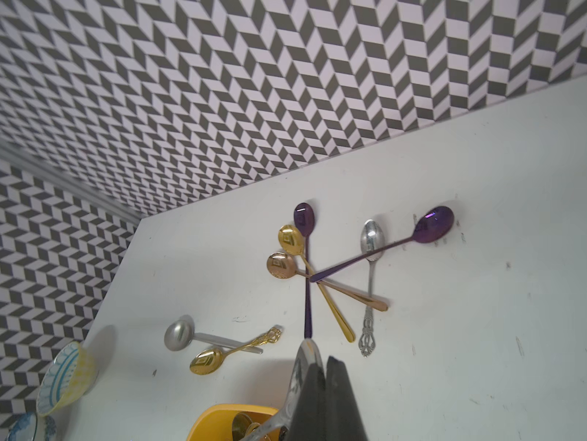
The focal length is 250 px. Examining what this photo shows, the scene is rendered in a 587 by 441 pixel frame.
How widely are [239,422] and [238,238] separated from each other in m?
0.285

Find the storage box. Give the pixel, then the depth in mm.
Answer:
(214, 423), 306 mm

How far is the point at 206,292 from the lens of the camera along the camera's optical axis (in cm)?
47.1

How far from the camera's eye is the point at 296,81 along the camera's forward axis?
0.383 meters

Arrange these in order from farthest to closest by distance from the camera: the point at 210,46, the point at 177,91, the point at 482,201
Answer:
the point at 177,91, the point at 210,46, the point at 482,201

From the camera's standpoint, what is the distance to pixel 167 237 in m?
0.647

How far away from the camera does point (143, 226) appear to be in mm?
744

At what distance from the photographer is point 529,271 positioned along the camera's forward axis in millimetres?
249

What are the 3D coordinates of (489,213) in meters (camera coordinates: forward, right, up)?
(0.295, 0.243, 0.008)

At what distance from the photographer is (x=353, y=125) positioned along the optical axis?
0.425 m

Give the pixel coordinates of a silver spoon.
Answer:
[301,366]

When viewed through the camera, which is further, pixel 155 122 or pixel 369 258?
pixel 155 122

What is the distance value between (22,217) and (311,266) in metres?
0.710

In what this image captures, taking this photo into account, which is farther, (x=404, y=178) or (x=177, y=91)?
(x=177, y=91)

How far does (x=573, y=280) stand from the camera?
0.228 m

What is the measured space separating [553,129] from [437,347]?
0.303 m

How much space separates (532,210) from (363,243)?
196 mm

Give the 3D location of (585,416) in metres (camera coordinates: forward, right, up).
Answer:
(0.185, 0.241, -0.151)

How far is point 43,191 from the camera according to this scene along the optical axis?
65.3 cm
